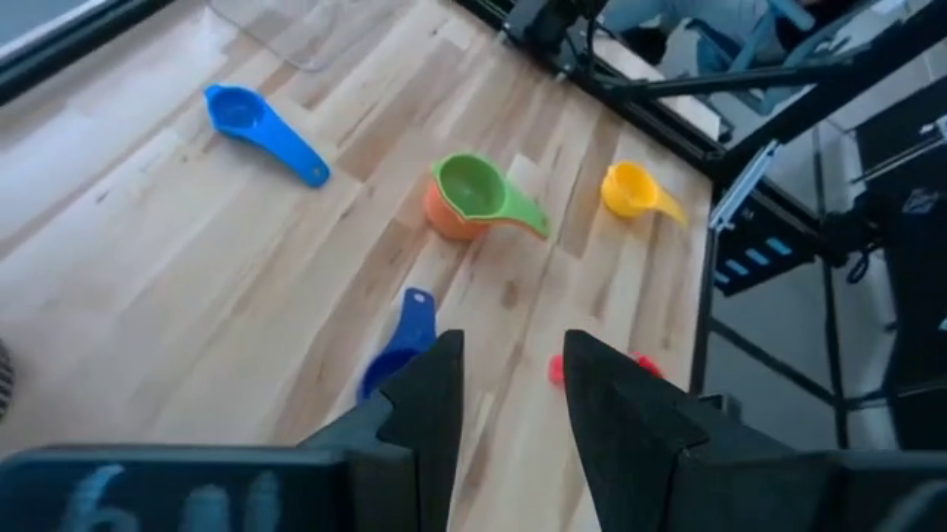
Find the depth of the orange cup at <449, 217>. (in inches) Just the number.
19.5

Relative to the gripper, is the orange cup at <449, 217> on the left? Write 1 for yes and 0 for no.
1

